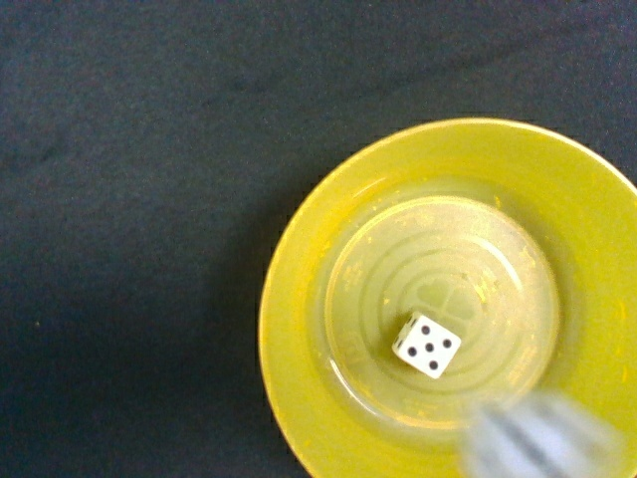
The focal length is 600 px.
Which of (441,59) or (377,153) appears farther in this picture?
(441,59)

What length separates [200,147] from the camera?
219 millimetres

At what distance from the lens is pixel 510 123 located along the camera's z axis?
17.3 cm

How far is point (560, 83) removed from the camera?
21.9 centimetres

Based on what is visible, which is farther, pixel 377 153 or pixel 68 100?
pixel 68 100

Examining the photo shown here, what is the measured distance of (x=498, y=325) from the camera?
0.218m

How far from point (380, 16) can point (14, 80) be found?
0.438ft

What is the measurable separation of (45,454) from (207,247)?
94 mm

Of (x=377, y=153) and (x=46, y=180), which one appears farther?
(x=46, y=180)

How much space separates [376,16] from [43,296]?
15.6cm

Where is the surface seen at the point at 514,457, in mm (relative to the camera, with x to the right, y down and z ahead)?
(65, 73, 205)

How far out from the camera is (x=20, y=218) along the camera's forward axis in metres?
0.219

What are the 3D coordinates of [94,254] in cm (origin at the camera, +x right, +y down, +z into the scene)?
(-8.1, 0.5, 21.9)

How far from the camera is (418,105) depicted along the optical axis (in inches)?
8.62

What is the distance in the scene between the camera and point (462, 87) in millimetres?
219

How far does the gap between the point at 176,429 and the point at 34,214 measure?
3.65 inches

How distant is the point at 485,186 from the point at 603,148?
0.151 ft

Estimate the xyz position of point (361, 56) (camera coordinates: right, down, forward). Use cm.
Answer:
(1.5, -6.6, 21.9)

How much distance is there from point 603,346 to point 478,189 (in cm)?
6.7

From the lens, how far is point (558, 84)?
0.219 m

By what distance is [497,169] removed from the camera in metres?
0.202
